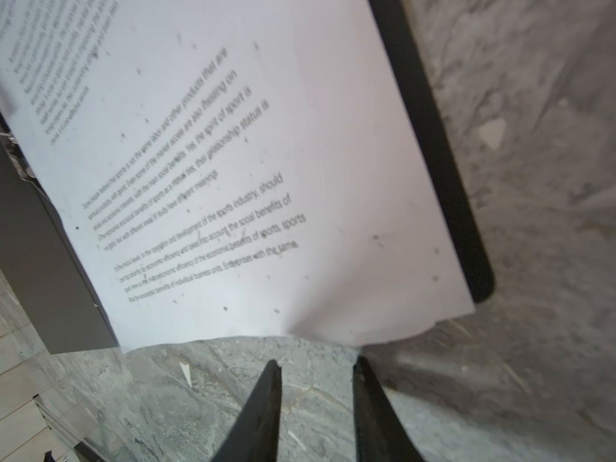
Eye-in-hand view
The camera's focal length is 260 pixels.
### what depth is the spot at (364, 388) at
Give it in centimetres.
The camera is 7.7 centimetres from the spot at (364, 388).

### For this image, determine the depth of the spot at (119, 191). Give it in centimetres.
13.0 centimetres from the camera.

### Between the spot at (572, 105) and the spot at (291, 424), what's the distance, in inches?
Looks like 6.0 inches.

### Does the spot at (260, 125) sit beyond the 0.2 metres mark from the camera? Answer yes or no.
No

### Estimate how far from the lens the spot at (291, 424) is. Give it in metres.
Roughly 0.130 metres from the viewpoint.

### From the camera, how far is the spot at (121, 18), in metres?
It's roughly 0.092 metres from the lens.

